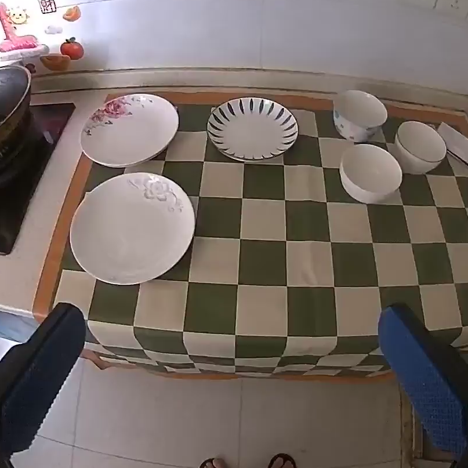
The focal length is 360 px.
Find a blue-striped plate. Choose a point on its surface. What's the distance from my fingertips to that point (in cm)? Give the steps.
Where the fingertips would meet: at (234, 291), depth ≈ 13.1 cm
Blue-striped plate: at (253, 128), depth ≈ 72.6 cm
Forward = object depth - fingertip depth = 72.6 - 13.1 = 59.5 cm
Right of the fingertips ≈ 3.8 cm
Down from the fingertips ≈ -17.7 cm
Total distance = √(forward² + right² + down²) = √(59.5² + 3.8² + (-17.7)²) = 62.2 cm
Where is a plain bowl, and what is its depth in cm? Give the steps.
Position in the image: (370, 173)
Opposite edges: (344, 149), (390, 195)
Span in pixels = √((390 - 344)² + (195 - 149)²) = 65 px
Actual span ≈ 11.7 cm
Distance = focal length · actual span / span in pixels = 360 · 11.7 / 65 = 64.8 cm
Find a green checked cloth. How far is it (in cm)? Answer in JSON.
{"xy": [286, 258], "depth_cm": 55.9}
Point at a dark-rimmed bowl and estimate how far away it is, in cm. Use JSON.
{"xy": [420, 147], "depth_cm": 67.0}
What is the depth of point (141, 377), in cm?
114.0
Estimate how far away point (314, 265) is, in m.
0.553
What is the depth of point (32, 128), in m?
0.701
